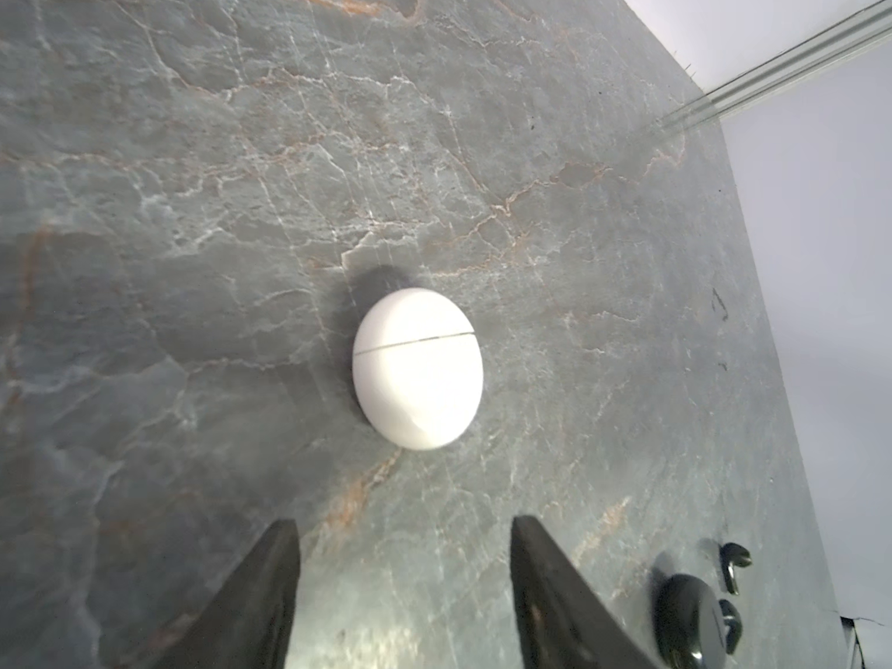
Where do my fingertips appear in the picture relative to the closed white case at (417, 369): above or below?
Below.
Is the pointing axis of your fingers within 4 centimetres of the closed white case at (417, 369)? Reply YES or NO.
YES.
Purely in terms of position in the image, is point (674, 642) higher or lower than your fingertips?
Lower.
